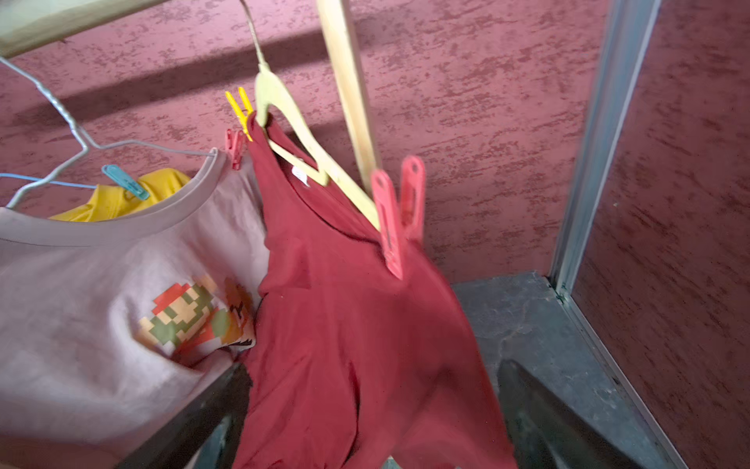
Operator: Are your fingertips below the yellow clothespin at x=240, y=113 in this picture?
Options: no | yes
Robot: yes
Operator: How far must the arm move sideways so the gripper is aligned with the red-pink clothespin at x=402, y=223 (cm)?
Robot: right by 1.5 centimetres
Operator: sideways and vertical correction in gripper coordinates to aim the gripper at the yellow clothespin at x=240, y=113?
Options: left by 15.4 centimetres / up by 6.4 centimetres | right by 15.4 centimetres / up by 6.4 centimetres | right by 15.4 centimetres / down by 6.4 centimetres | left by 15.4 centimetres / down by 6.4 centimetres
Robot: left by 15.4 centimetres / up by 6.4 centimetres
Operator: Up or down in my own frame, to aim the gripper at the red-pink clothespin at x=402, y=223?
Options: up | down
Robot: up
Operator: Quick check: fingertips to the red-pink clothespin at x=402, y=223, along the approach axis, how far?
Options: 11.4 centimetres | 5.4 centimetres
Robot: 5.4 centimetres
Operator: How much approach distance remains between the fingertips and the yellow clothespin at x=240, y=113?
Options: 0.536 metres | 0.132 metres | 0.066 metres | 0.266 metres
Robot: 0.266 metres
